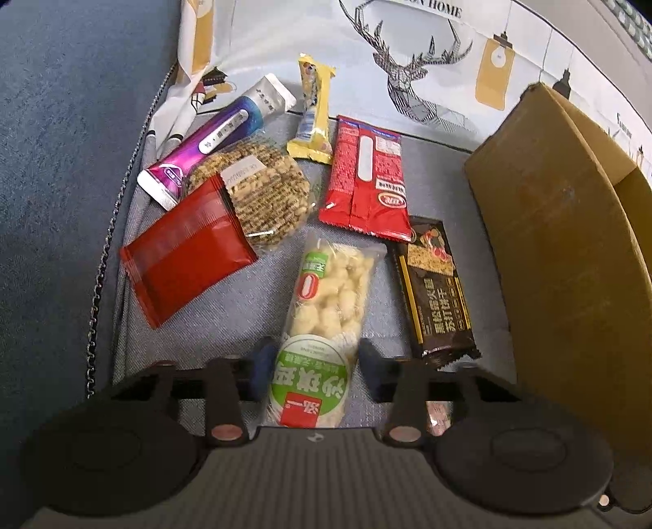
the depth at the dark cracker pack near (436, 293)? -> roughly 19.0 centimeters
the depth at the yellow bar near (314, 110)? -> roughly 21.9 centimeters
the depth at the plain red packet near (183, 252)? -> roughly 15.5 centimeters
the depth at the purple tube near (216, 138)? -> roughly 20.0 centimeters
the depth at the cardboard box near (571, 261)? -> roughly 15.3 centimeters
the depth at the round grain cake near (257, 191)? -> roughly 17.9 centimeters
